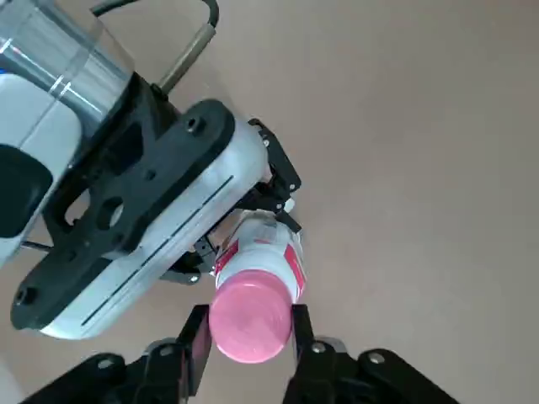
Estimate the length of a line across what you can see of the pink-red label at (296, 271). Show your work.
Physical size ≈ 2.5 cm
Endpoints: (287, 247), (303, 287)
Size in the image = √((303 - 287)² + (287 - 247)²) = 43 px
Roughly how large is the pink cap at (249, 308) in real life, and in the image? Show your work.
Physical size ≈ 3.8 cm
Endpoints: (248, 363), (251, 270)
Size in the image = √((251 - 248)² + (363 - 270)²) = 93 px
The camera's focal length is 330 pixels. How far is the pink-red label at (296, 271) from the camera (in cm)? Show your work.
Depth = focal length · physical size / size in the image = 330 · 2.5 / 43 = 19.2 cm
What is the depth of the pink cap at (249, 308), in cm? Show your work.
Depth = focal length · physical size / size in the image = 330 · 3.8 / 93 = 13.5 cm
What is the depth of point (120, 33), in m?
0.331
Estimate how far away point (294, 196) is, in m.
0.344
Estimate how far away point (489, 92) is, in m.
0.331
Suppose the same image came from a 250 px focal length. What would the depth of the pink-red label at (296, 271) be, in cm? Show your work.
Depth = focal length · physical size / size in the image = 250 · 2.5 / 43 = 14.5 cm
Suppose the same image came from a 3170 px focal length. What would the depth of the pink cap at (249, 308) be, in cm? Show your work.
Depth = focal length · physical size / size in the image = 3170 · 3.8 / 93 = 129.5 cm
